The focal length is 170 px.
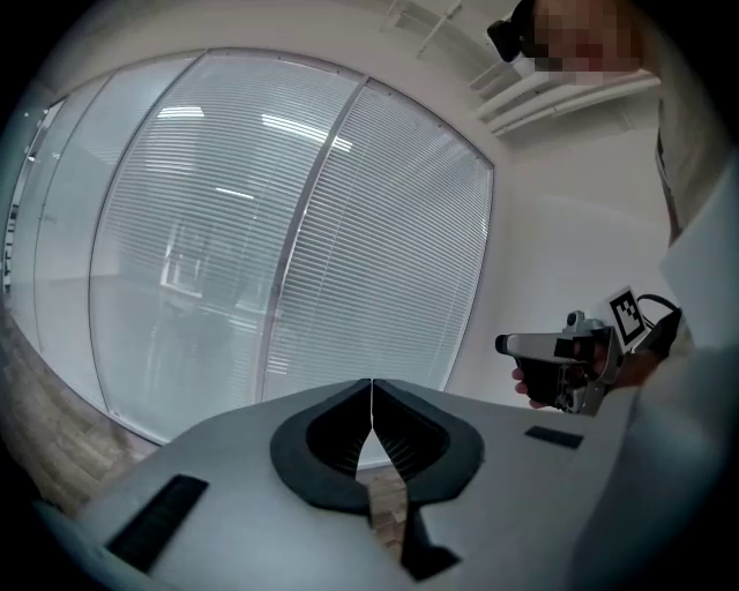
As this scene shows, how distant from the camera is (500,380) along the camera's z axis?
82.3cm

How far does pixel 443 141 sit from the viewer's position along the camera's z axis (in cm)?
86.8

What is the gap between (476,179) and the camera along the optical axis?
99.1 cm

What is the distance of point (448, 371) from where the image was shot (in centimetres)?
109.8

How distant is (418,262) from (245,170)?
93.1cm

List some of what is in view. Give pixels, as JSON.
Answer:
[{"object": "white wall", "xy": [543, 254]}]

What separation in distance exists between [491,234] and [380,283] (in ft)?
3.003

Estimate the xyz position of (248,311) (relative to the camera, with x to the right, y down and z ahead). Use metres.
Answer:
(-0.500, 0.068, 0.629)

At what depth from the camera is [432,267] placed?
93.7 centimetres

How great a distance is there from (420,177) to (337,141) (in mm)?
477

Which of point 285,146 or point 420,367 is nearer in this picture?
point 285,146

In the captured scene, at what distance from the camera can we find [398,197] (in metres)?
0.815

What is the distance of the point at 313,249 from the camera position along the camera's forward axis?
27.90 inches

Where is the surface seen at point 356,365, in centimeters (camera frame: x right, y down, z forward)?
(-7.4, 35.8, 84.0)

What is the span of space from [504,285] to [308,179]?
1.219 meters

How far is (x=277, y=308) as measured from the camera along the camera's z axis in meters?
0.675

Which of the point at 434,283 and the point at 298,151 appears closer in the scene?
the point at 298,151

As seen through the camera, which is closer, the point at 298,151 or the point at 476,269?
the point at 298,151
